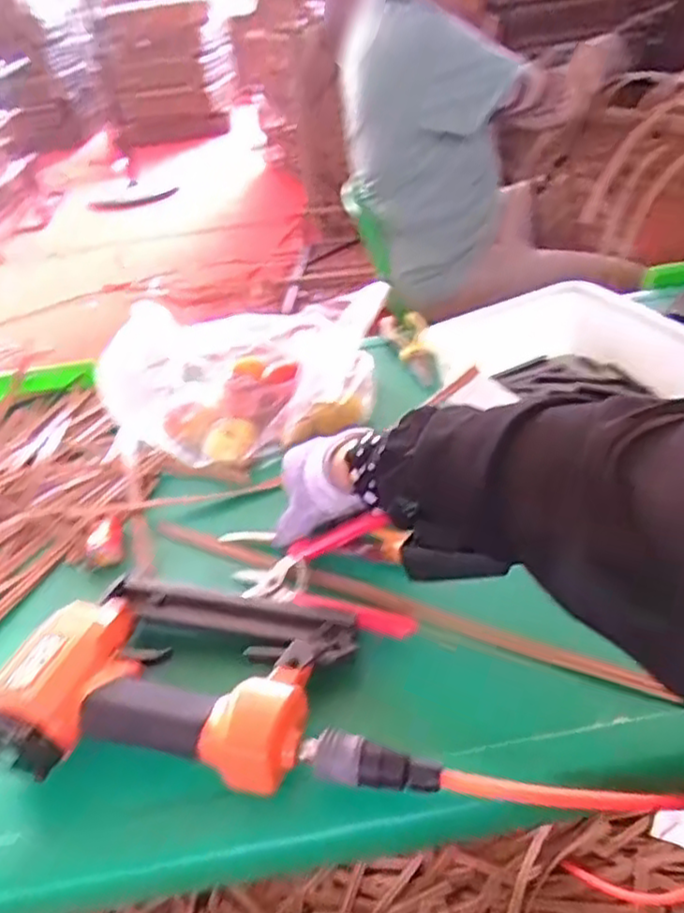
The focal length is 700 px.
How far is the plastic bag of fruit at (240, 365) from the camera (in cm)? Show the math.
Opposite edges: (96, 389), (373, 370)
True span ≈ 28.4 cm
Span in the image = √((373 − 96)² + (389 − 370)²) = 278 px
Distance = focal length × true span / span in the image = 700 × 28.4 / 278 = 71.5 cm
